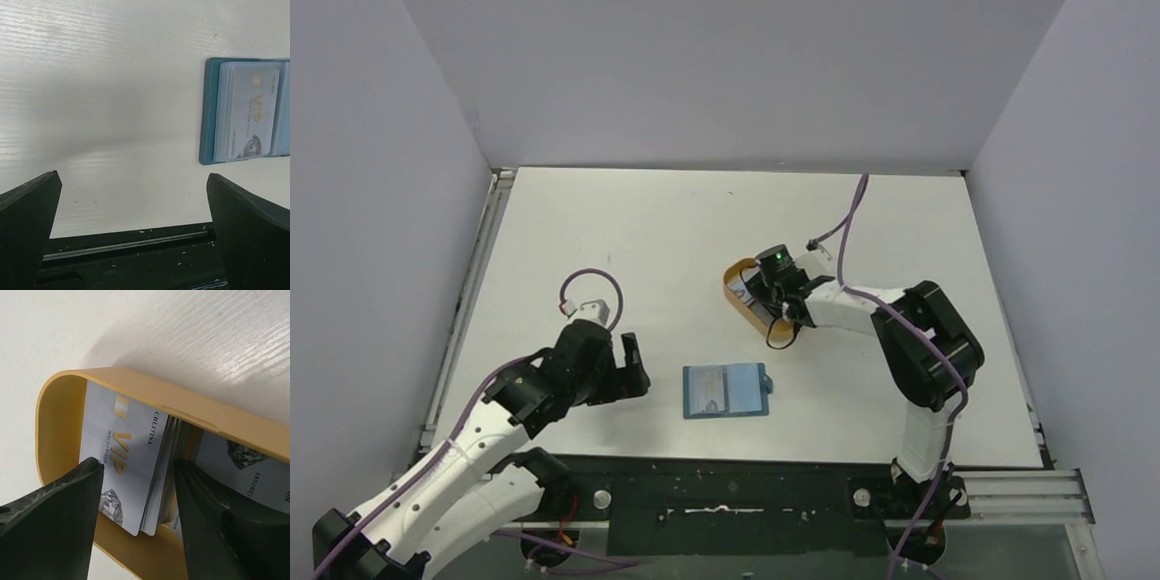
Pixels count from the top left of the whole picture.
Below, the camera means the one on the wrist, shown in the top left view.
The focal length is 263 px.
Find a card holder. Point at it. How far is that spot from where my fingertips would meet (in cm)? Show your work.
Where the fingertips would meet: at (133, 177), depth ≈ 14.9 cm
Card holder: at (269, 109), depth ≈ 26.1 cm
Ahead = object depth - fingertip depth = 26.1 - 14.9 = 11.2 cm
Right of the fingertips ≈ 13.2 cm
Down from the fingertips ≈ -5.6 cm
Total distance = sqrt(ahead^2 + right^2 + down^2) = sqrt(11.2^2 + 13.2^2 + (-5.6)^2) = 18.2 cm
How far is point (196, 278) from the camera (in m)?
0.31
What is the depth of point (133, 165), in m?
0.25
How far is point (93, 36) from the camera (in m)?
0.21
